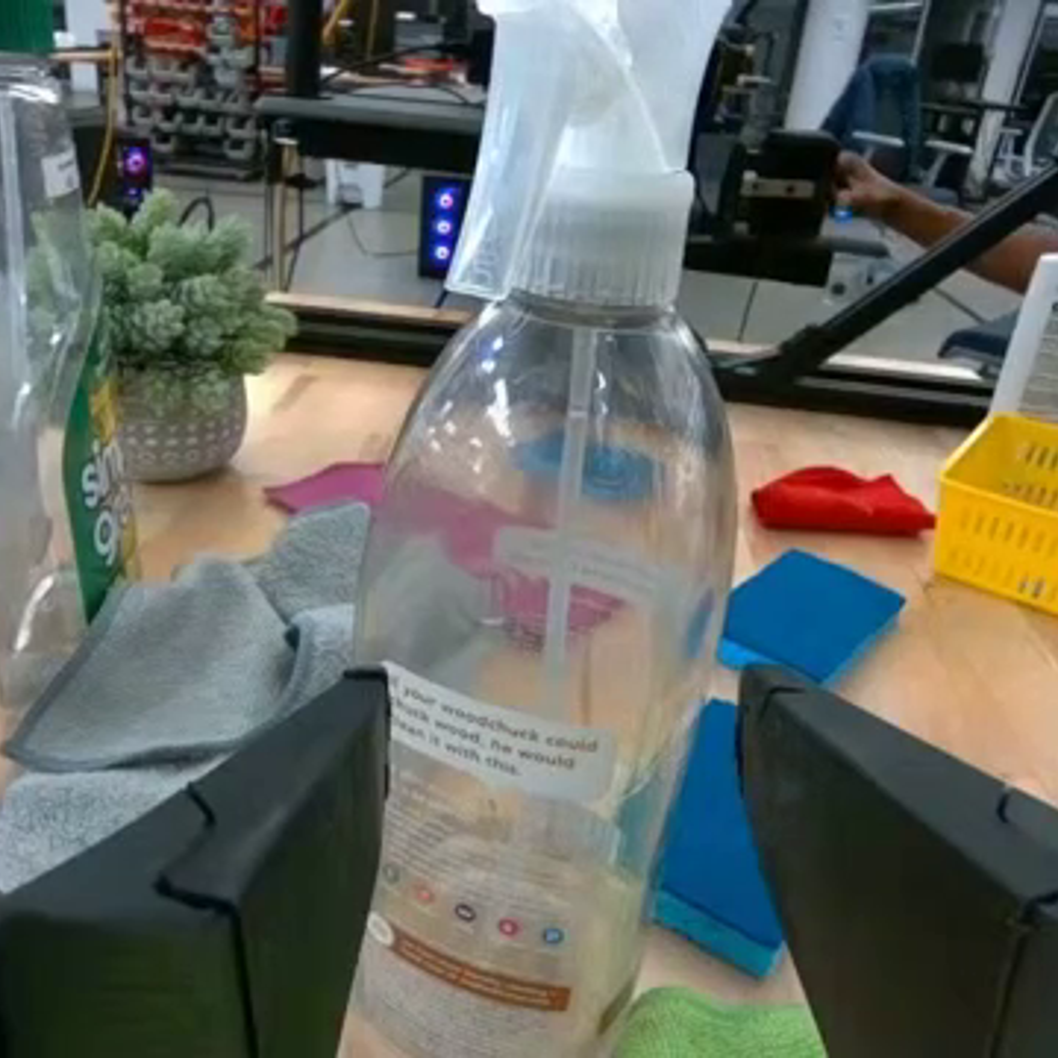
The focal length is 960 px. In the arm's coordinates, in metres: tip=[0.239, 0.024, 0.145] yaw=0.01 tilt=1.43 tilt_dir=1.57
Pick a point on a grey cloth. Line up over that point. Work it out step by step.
Grey cloth: at (218, 648)
Going straight down, the gripper lands: below the image
Offset right in the image: about -0.102 m
Offset up in the image: about 0.210 m
Image right, in the arm's axes = (cos(yaw), sin(yaw)) = (cos(0.01), sin(0.01)) = (1.000, 0.010)
Image up, in the arm's axes = (-sin(yaw), cos(yaw)) = (-0.010, 1.000)
Move = offset right * image right + offset up * image up = -0.102 * (1.000, 0.010) + 0.210 * (-0.010, 1.000) = (-0.104, 0.209) m
New position = tip + move = (0.239, 0.024) + (-0.104, 0.209) = (0.135, 0.233) m
Length of the move = sqrt((-0.104)^2 + 0.209^2) = 0.233 m
Lined up already (within 0.02 m)? 0.233 >= 0.02, so no
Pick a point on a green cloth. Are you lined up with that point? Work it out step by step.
Green cloth: at (668, 1012)
Going straight down, the gripper lands: below the image
Offset right in the image: about 0.051 m
Offset up in the image: about 0.078 m
Image right, in the arm's axes = (cos(yaw), sin(yaw)) = (cos(0.01), sin(0.01)) = (1.000, 0.010)
Image up, in the arm's axes = (-sin(yaw), cos(yaw)) = (-0.010, 1.000)
Move = offset right * image right + offset up * image up = 0.051 * (1.000, 0.010) + 0.078 * (-0.010, 1.000) = (0.050, 0.079) m
New position = tip + move = (0.239, 0.024) + (0.050, 0.079) = (0.289, 0.103) m
Length of the move = sqrt(0.050^2 + 0.079^2) = 0.093 m
Lined up (within 0.02 m)? 0.093 >= 0.02, so no
